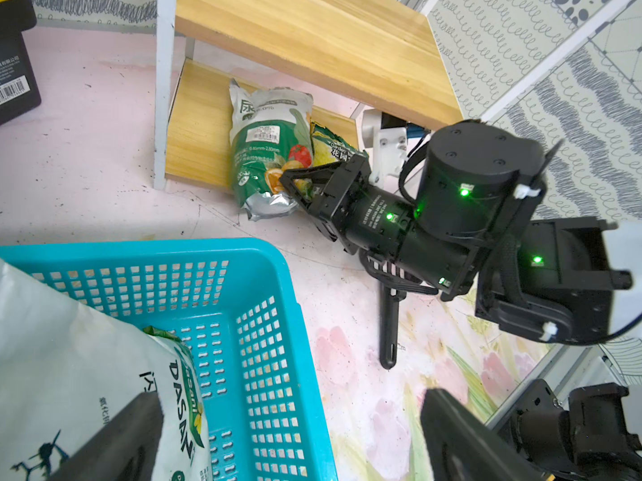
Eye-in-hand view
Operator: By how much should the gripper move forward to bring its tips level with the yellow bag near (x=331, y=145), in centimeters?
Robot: 39.4
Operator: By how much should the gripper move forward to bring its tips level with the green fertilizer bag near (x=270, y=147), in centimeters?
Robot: 30.1
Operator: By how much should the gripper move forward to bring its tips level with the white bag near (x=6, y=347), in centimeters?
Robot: 3.1
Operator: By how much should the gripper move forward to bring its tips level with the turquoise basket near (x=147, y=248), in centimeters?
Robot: 15.1
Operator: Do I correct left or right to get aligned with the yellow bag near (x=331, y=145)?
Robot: right
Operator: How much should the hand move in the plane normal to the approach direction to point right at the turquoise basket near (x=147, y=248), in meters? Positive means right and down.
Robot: [-0.117, 0.029]
